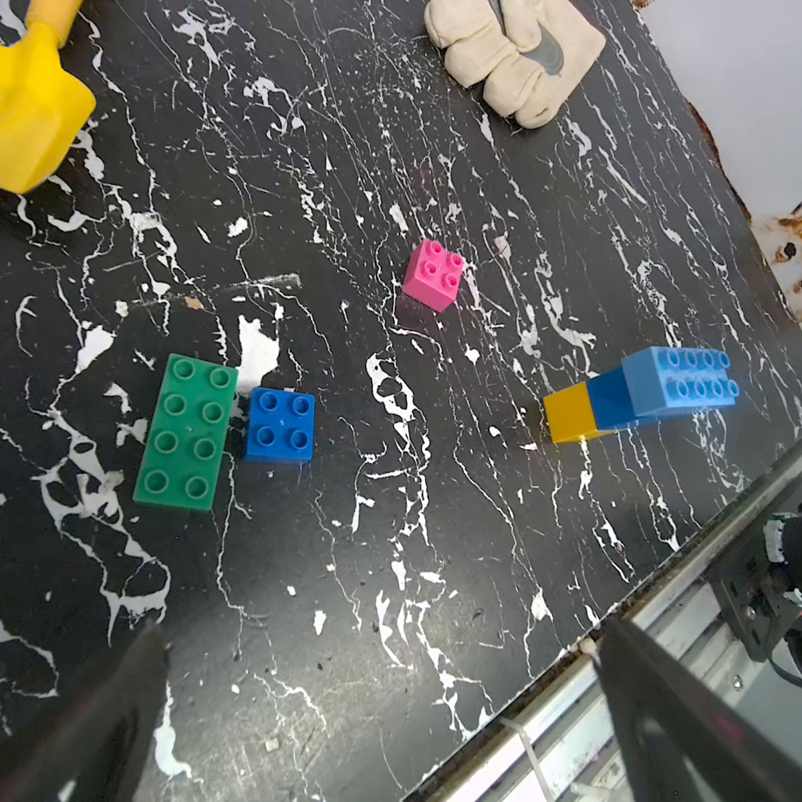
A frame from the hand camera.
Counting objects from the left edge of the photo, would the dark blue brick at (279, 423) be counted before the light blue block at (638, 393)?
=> yes
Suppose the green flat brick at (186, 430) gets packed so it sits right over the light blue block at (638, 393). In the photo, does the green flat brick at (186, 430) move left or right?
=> right
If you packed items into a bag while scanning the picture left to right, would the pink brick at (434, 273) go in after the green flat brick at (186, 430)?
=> yes
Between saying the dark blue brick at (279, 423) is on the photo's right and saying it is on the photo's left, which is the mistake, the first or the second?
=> the first
